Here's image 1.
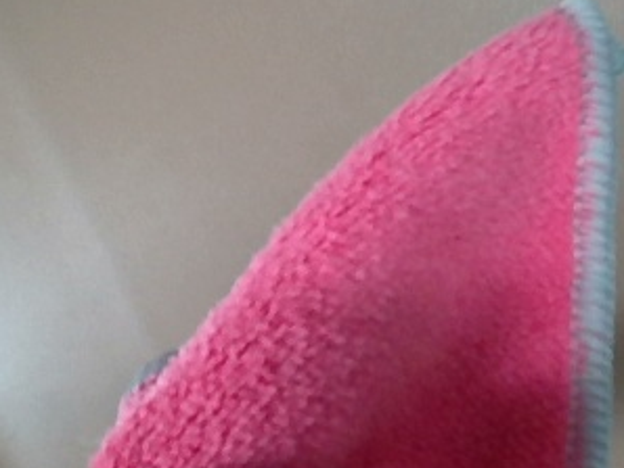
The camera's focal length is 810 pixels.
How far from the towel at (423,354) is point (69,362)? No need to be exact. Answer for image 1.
About 59cm.
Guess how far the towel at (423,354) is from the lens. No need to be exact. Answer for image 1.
About 12cm.
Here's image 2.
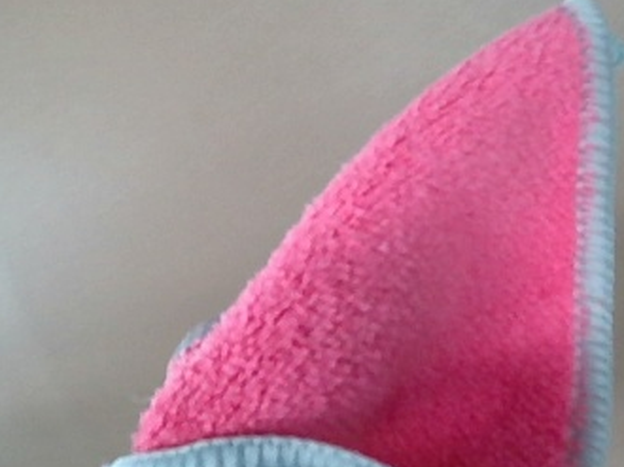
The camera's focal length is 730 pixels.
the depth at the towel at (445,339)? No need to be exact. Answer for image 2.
About 12cm.
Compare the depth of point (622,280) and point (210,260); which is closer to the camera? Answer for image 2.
Point (622,280).
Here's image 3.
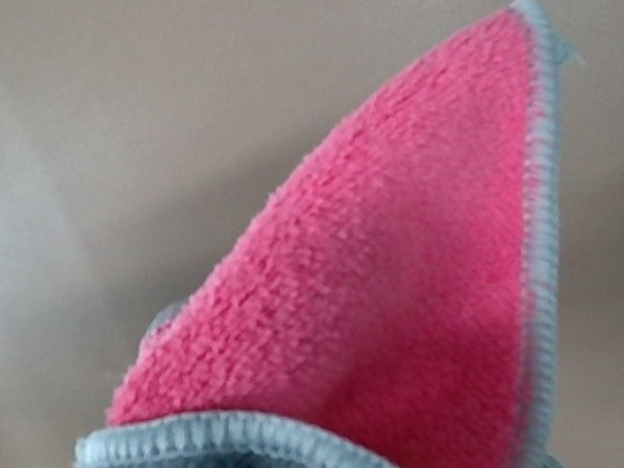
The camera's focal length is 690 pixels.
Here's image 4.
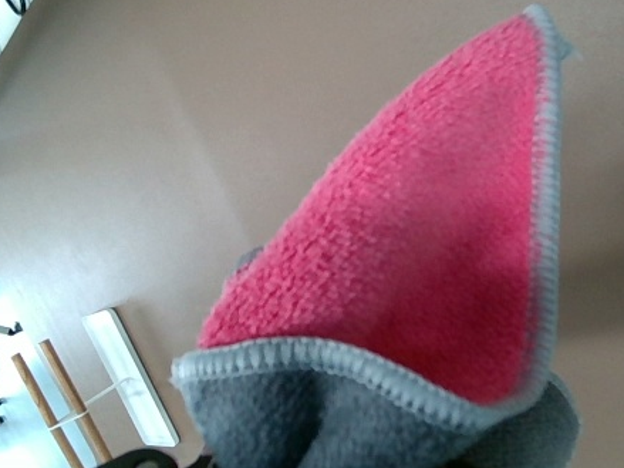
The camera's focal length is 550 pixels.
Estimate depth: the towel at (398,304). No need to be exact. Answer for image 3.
About 12cm.
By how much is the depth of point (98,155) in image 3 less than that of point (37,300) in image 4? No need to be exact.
53cm.
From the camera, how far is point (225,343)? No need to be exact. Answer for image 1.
About 11cm.
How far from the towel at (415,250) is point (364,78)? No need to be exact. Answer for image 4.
About 35cm.
